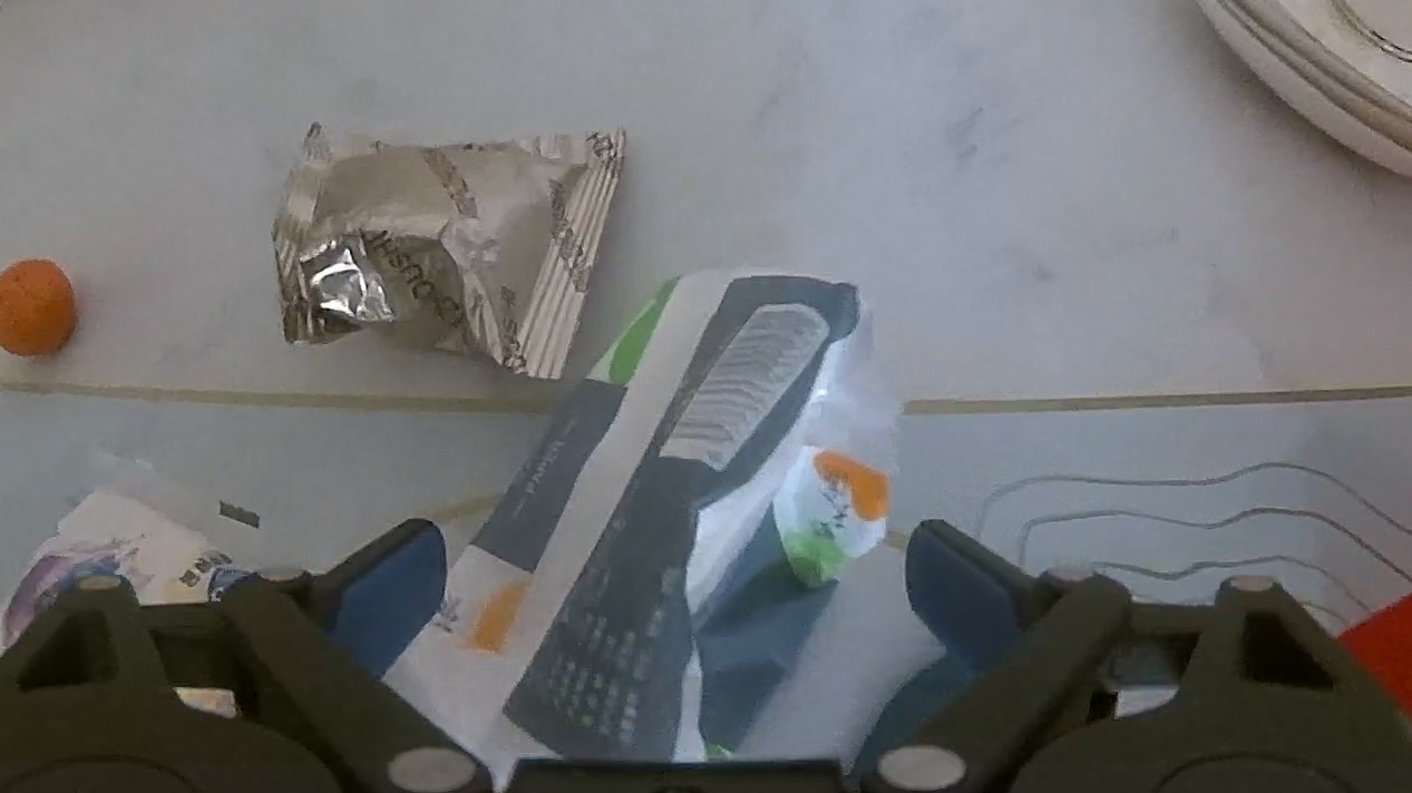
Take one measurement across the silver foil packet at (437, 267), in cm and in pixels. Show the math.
True span ≈ 5.6 cm
Opposite edges: (426, 348), (455, 146)
Apparent span = √((455 - 426)² + (348 - 146)²) = 204 px
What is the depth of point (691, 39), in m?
0.283
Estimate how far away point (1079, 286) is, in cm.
21.3
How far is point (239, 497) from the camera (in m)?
0.203
